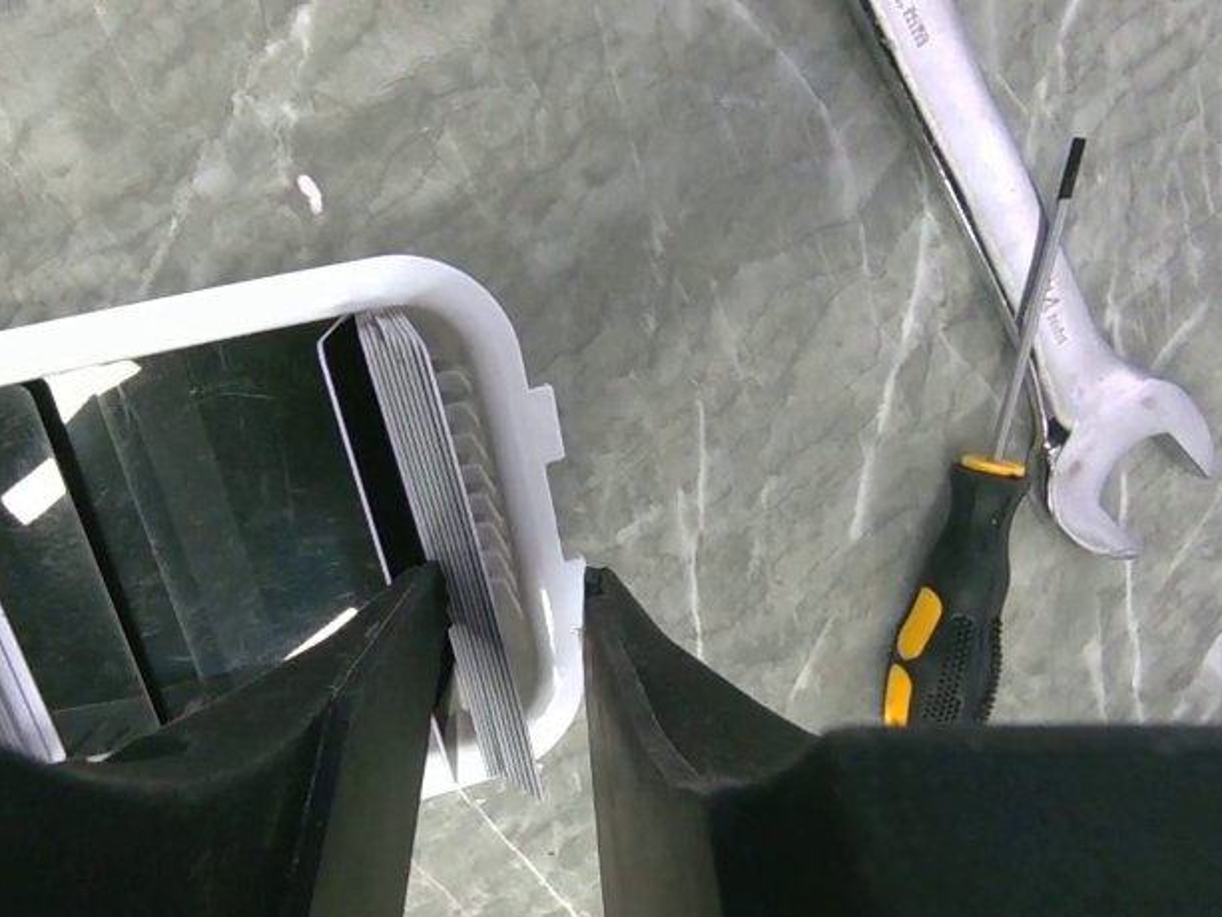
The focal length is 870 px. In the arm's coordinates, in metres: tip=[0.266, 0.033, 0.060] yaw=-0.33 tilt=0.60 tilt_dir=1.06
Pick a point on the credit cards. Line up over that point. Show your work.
Credit cards: pixel (445, 459)
Spot straight below the gripper: (496, 546)
Gap right in the picture ≈ -0.009 m
Gap up in the picture ≈ 0.018 m
Picture right, in the arm's axes = (cos(yaw), sin(yaw)) = (cos(-0.33), sin(-0.33)) = (0.946, -0.324)
Picture up, in the arm's axes = (-sin(yaw), cos(yaw)) = (0.324, 0.946)
Move = gap right × picture right + gap up × picture up = -0.009 × (0.946, -0.324) + 0.018 × (0.324, 0.946) = (-0.003, 0.020) m
Target = tip + move = (0.266, 0.033) + (-0.003, 0.020) = (0.263, 0.053) m
Distance to move = √((-0.003)² + 0.020²) = 0.02022 m
Lined up before moving (within 0.02 m)? 0.02022 ≥ 0.02, so no
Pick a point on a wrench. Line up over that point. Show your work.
Wrench: pixel (1073, 381)
Spot straight below the gripper: (496, 546)
Gap right in the picture ≈ 0.147 m
Gap up in the picture ≈ 0.023 m
Picture right, in the arm's axes = (cos(yaw), sin(yaw)) = (cos(-0.33), sin(-0.33)) = (0.946, -0.324)
Picture up, in the arm's axes = (-sin(yaw), cos(yaw)) = (0.324, 0.946)
Move = gap right × picture right + gap up × picture up = 0.147 × (0.946, -0.324) + 0.023 × (0.324, 0.946) = (0.147, -0.026) m
Target = tip + move = (0.266, 0.033) + (0.147, -0.026) = (0.413, 0.007) m
Distance to move = √(0.147² + (-0.026)²) = 0.149 m
Lined up before moving (within 0.02 m)? 0.149 ≥ 0.02, so no
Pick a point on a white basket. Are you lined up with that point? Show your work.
White basket: pixel (176, 321)
Spot straight below the gripper: (496, 546)
Gap right in the picture ≈ -0.060 m
Gap up in the picture ≈ 0.041 m
Picture right, in the arm's axes = (cos(yaw), sin(yaw)) = (cos(-0.33), sin(-0.33)) = (0.946, -0.324)
Picture up, in the arm's axes = (-sin(yaw), cos(yaw)) = (0.324, 0.946)
Move = gap right × picture right + gap up × picture up = -0.060 × (0.946, -0.324) + 0.041 × (0.324, 0.946) = (-0.043, 0.058) m
Target = tip + move = (0.266, 0.033) + (-0.043, 0.058) = (0.223, 0.091) m
Distance to move = √((-0.043)² + 0.058²) = 0.072 m
Lined up (within 0.02 m)? 0.072 ≥ 0.02, so no
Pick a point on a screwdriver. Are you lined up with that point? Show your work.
Screwdriver: pixel (953, 601)
Spot straight below the gripper: (496, 546)
Gap right in the picture ≈ 0.116 m
Gap up in the picture ≈ -0.030 m
Picture right, in the arm's axes = (cos(yaw), sin(yaw)) = (cos(-0.33), sin(-0.33)) = (0.946, -0.324)
Picture up, in the arm's axes = (-sin(yaw), cos(yaw)) = (0.324, 0.946)
Move = gap right × picture right + gap up × picture up = 0.116 × (0.946, -0.324) + (-0.030) × (0.324, 0.946) = (0.100, -0.066) m
Target = tip + move = (0.266, 0.033) + (0.100, -0.066) = (0.366, -0.033) m
Distance to move = √(0.100² + (-0.066)²) = 0.120 m
Lined up (within 0.02 m)? 0.120 ≥ 0.02, so no
